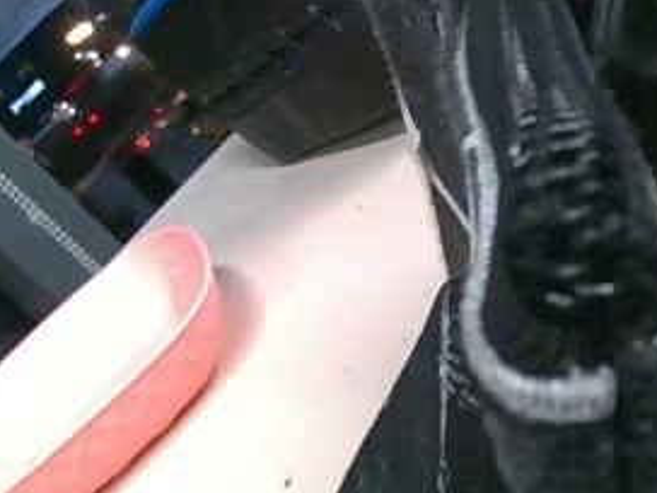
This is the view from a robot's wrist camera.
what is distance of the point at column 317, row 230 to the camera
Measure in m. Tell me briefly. Roughly 0.397 m.
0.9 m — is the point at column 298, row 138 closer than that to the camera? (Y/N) Y
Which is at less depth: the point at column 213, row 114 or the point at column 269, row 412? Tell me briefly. The point at column 269, row 412, I think.
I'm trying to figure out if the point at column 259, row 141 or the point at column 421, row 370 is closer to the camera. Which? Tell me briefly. Should be the point at column 421, row 370.
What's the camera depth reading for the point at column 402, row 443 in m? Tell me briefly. The camera is 0.070 m from the point at column 402, row 443.
